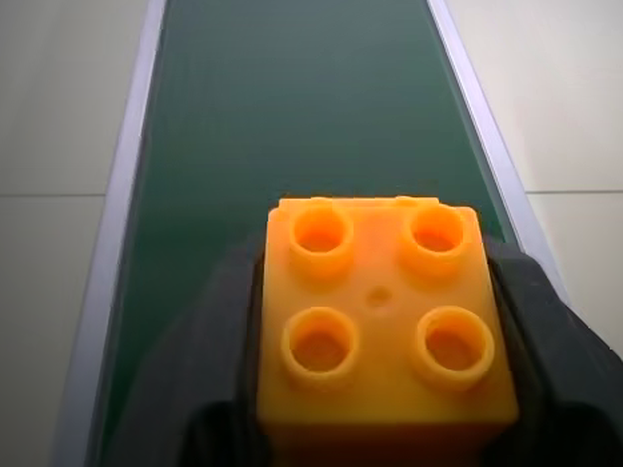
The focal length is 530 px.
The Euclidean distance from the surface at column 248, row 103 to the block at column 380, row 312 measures 8 centimeters.
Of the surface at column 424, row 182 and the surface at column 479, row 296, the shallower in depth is the surface at column 479, row 296.
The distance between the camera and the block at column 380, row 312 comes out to 7 centimeters.
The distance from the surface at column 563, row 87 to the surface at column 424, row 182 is 18 centimeters.
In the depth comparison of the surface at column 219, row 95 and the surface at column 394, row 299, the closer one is the surface at column 394, row 299.
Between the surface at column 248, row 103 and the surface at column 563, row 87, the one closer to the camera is the surface at column 248, row 103.
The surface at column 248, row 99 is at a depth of 14 centimeters.
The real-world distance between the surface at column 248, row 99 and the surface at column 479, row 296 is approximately 9 centimeters.
